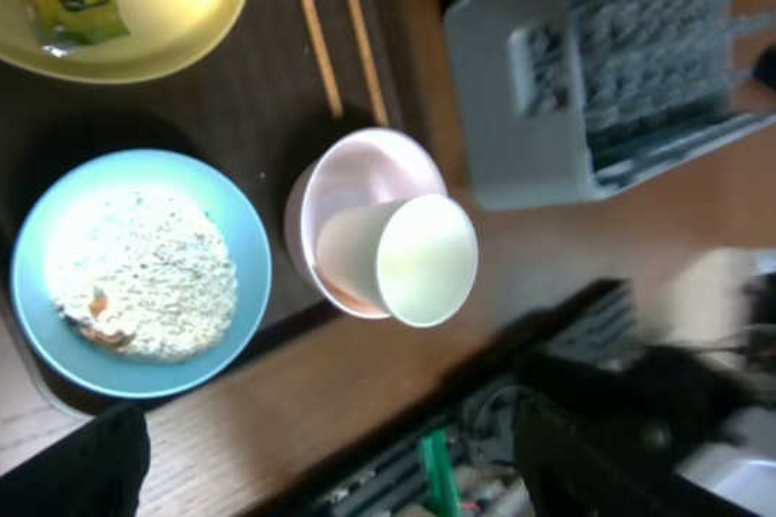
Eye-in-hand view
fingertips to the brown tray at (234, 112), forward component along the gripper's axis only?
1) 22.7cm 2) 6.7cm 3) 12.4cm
1
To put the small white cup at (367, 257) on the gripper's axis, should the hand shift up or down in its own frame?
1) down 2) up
1
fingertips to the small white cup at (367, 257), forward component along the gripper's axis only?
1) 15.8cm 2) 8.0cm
1
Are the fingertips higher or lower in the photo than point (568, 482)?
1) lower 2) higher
2
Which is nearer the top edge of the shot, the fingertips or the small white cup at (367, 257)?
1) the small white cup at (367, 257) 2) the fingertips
1
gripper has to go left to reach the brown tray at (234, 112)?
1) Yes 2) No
1
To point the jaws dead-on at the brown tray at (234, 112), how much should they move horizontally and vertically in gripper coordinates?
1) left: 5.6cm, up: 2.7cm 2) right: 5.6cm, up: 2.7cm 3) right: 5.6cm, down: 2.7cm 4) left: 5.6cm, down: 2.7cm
1
